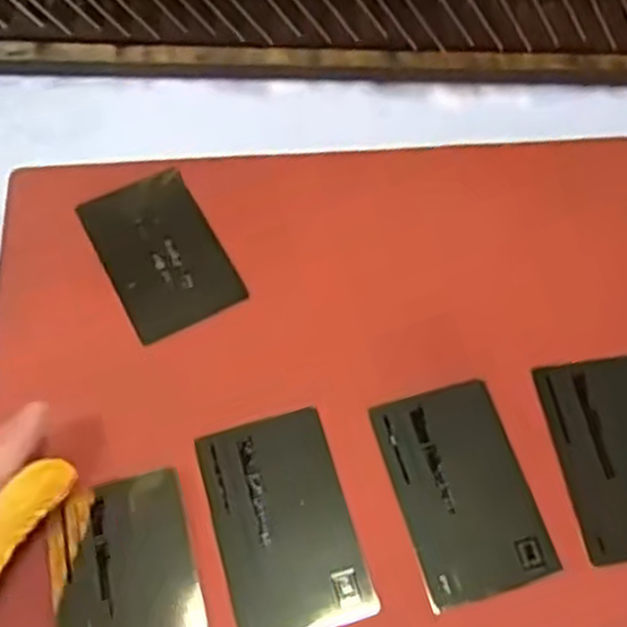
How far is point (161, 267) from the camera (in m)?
0.406
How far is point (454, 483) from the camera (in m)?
0.349
